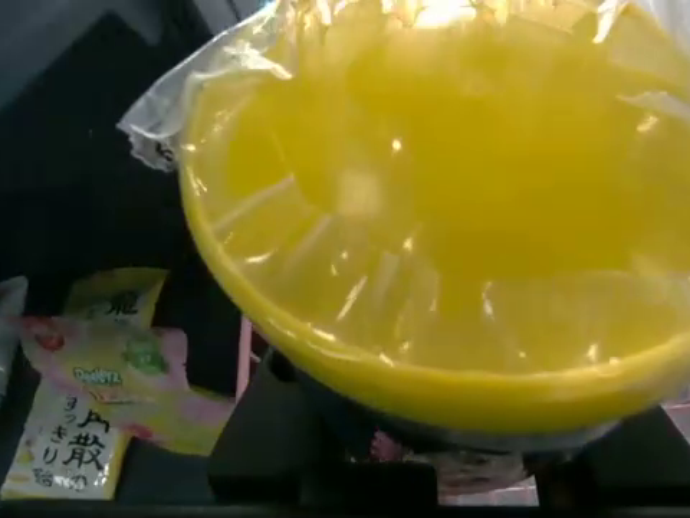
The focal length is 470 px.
The distance from the camera to the spot at <161, 190> is 19.9 inches.
Measured from the camera, the spot at <40, 251> is 23.9 inches away.
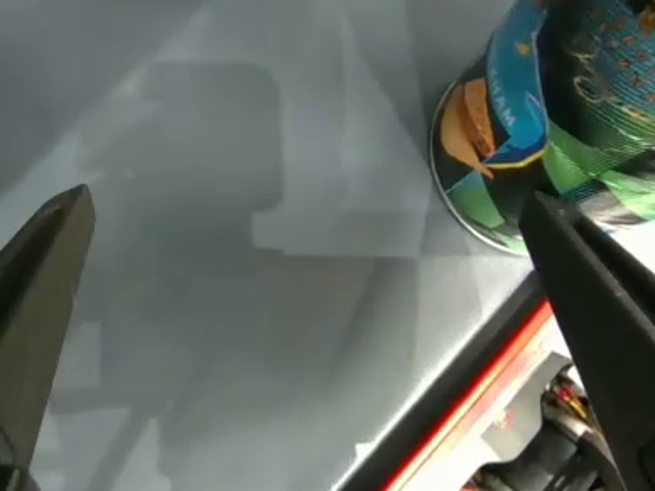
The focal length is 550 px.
The distance from the camera to the spot at <530, 95> is 4.8 inches.
Measured from the camera, the spot at <367, 324> is 6.6 inches away.
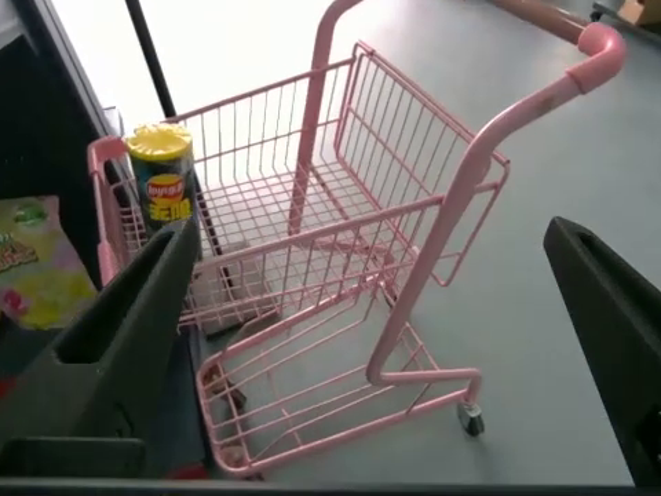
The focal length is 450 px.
The distance from the camera to the spot at <424, 407> is 40.7 inches.
Measured from the camera, the spot at <493, 339> is 53.1 inches away.
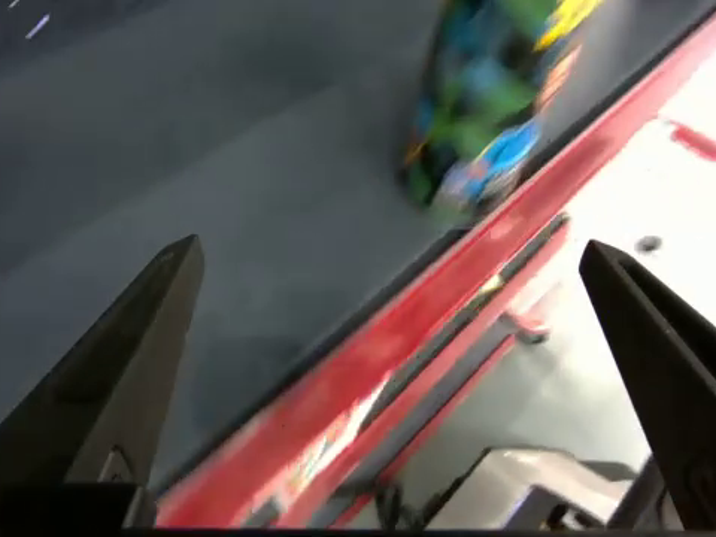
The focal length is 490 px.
The distance from the camera to the spot at <542, 133> is 12.5 inches.
Measured from the camera, the spot at <342, 381> is 9.5 inches away.
